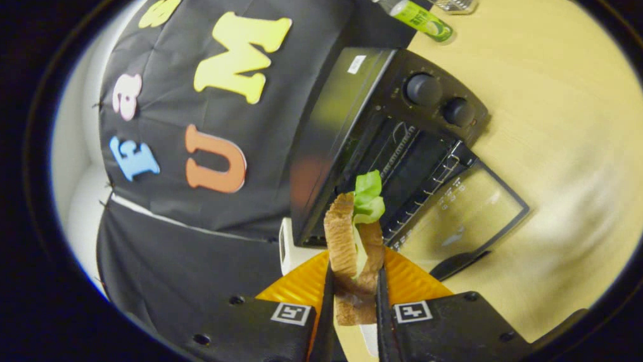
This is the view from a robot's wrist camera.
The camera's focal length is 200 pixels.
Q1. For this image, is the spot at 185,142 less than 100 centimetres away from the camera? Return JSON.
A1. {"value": true}

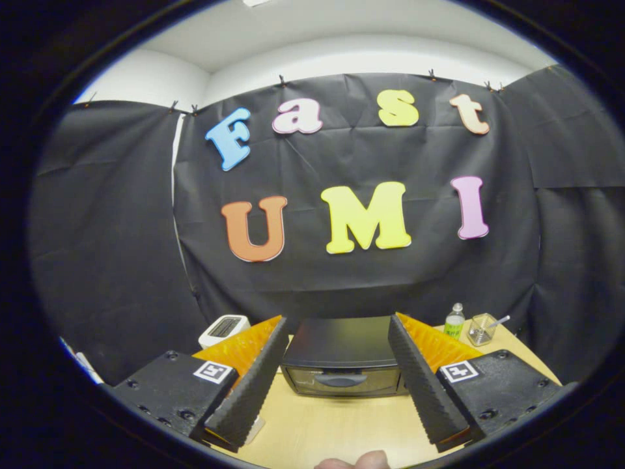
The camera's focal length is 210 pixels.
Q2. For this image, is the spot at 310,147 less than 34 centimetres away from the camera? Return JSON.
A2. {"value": false}

